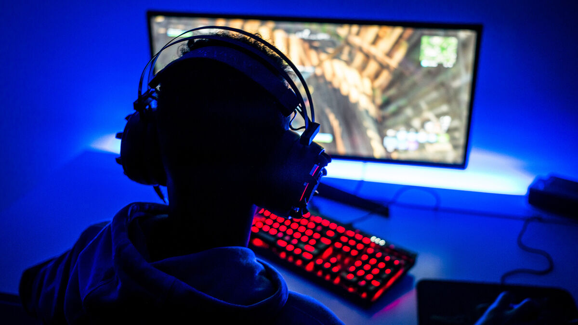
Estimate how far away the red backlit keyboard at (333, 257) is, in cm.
102.1
